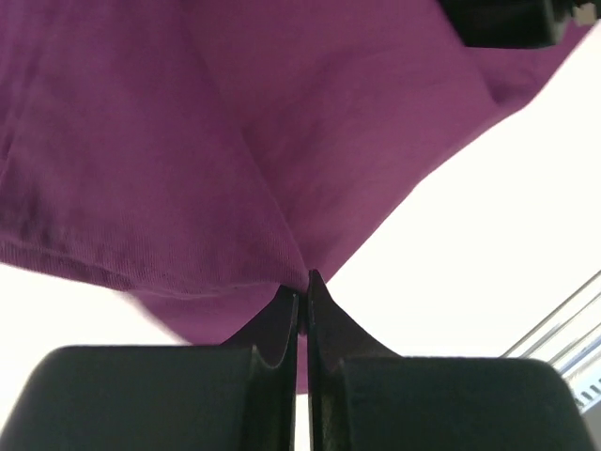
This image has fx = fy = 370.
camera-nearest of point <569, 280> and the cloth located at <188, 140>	cloth located at <188, 140>
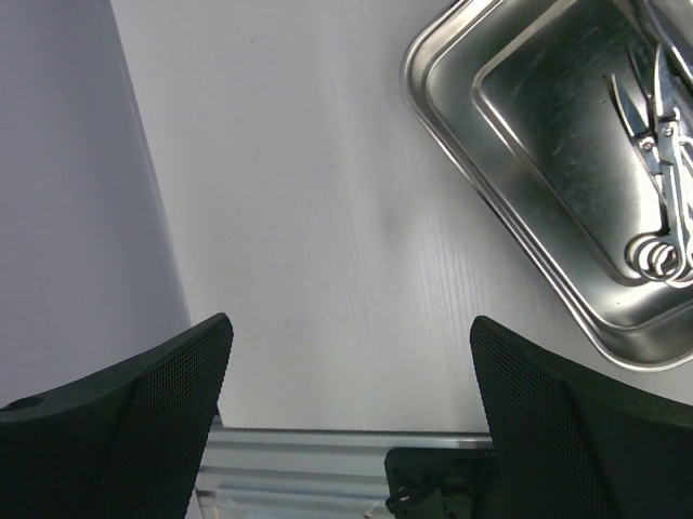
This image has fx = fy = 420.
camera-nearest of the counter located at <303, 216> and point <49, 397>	point <49, 397>
